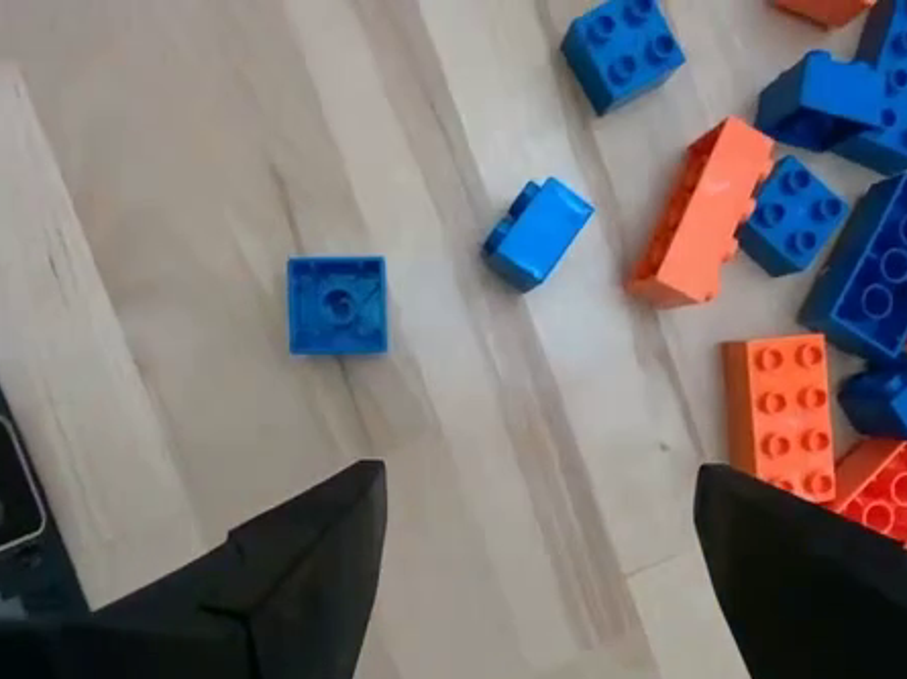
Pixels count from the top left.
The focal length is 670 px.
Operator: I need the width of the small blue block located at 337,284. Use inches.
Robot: 1.2 inches
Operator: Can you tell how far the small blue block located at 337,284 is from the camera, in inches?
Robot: 8.7 inches
